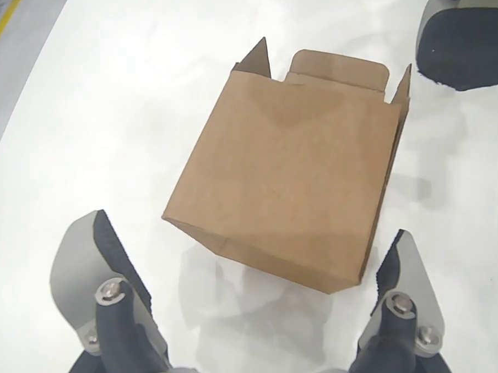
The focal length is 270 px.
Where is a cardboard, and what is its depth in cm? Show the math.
Pixel: (282, 183)
Edges: (203, 130), (385, 185)
Apparent span = √((385 - 203)² + (185 - 130)²) = 190 px
Real span ≈ 7.9 cm
Distance from the camera = focal length · real span / apparent span = 270 · 7.9 / 190 = 11.2 cm
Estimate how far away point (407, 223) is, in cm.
17.6
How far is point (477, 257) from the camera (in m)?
0.16
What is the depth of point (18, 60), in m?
1.30
